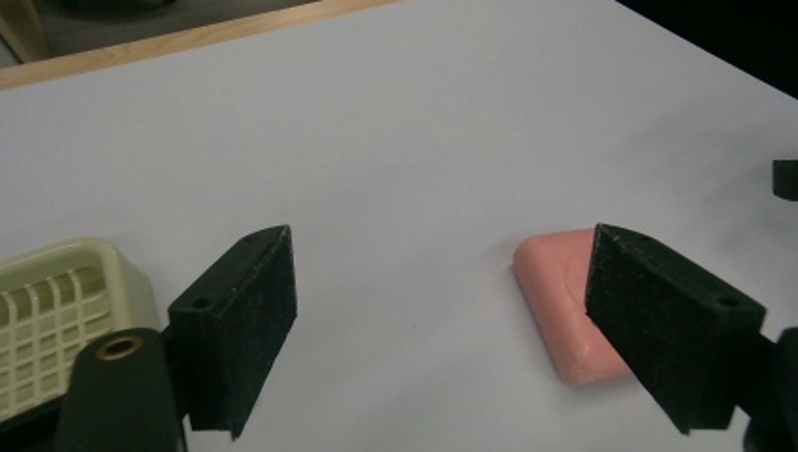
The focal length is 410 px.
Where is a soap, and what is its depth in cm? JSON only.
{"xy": [554, 302], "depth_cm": 20.0}
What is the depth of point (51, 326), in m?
0.190
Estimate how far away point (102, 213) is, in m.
0.245
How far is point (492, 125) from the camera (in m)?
0.315
